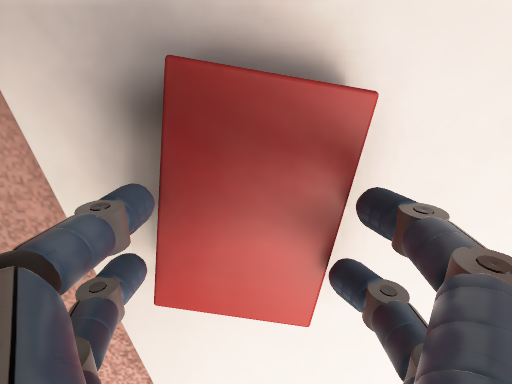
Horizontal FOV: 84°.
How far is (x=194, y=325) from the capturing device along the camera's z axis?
22.2cm

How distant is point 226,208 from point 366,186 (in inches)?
3.72

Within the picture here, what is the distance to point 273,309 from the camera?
0.158 metres

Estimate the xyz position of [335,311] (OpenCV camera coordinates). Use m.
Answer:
(0.060, 0.090, 0.215)

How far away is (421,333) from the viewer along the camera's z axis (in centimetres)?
9.6

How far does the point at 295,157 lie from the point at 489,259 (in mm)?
77

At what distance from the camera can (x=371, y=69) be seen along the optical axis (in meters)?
0.156

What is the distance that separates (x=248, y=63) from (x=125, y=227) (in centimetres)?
10.7

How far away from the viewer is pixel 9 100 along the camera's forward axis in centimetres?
16.5

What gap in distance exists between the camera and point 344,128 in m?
0.123

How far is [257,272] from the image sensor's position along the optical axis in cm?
15.0

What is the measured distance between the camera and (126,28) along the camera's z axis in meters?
0.151

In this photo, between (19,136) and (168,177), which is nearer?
(168,177)

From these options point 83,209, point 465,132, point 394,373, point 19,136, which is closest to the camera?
point 83,209

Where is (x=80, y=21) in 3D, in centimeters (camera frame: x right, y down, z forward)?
(-9.3, -9.0, 15.0)

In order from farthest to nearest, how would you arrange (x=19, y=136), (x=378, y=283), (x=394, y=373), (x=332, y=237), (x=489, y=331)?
(x=394, y=373), (x=19, y=136), (x=332, y=237), (x=378, y=283), (x=489, y=331)

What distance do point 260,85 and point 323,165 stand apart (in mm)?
44

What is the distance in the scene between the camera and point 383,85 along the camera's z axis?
158 millimetres

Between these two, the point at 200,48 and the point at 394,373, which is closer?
the point at 200,48

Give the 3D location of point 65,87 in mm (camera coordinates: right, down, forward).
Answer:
(-108, -60, 162)

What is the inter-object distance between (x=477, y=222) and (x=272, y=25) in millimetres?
177

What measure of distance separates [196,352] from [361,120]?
0.217m
